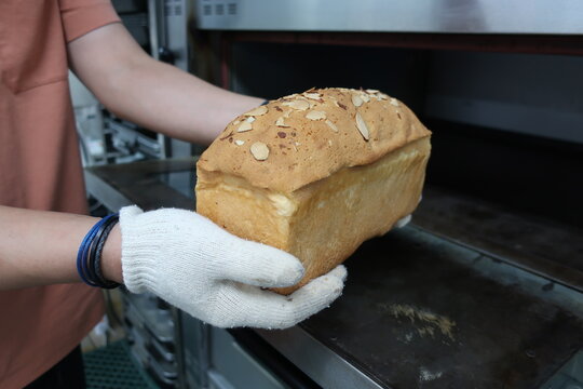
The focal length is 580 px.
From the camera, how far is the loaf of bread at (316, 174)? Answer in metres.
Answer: 0.49 metres
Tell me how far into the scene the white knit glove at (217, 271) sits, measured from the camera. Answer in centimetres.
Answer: 47 centimetres
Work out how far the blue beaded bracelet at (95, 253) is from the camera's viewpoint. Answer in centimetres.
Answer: 47 centimetres
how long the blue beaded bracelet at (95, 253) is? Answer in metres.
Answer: 0.06 metres
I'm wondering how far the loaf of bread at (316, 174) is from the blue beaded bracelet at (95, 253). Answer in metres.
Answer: 0.19 metres
